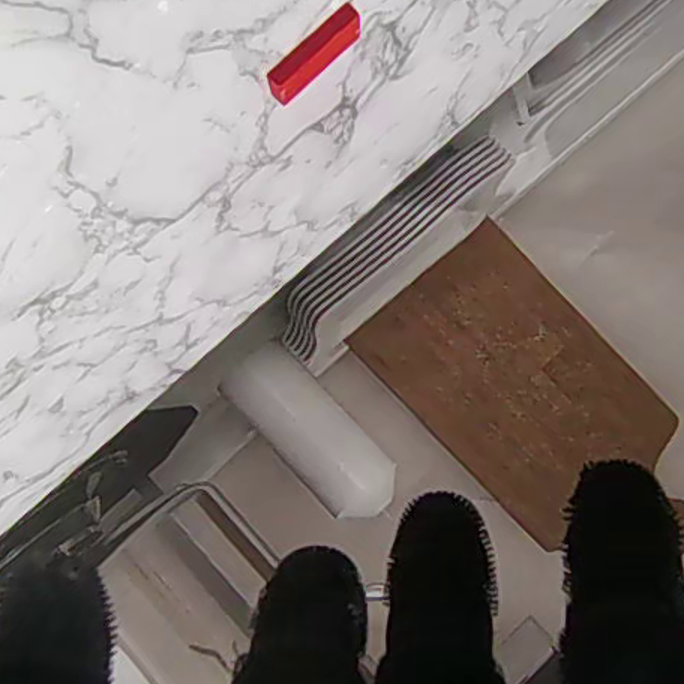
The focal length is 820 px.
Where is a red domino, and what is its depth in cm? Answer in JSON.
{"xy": [317, 53], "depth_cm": 32.0}
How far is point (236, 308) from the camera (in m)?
0.566
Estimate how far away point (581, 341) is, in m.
0.695
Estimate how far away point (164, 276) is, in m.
0.407
